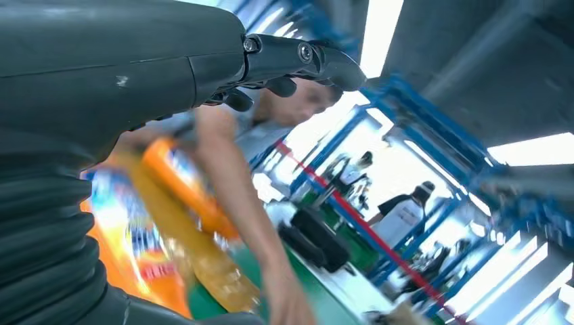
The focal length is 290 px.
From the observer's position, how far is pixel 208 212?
0.641 m
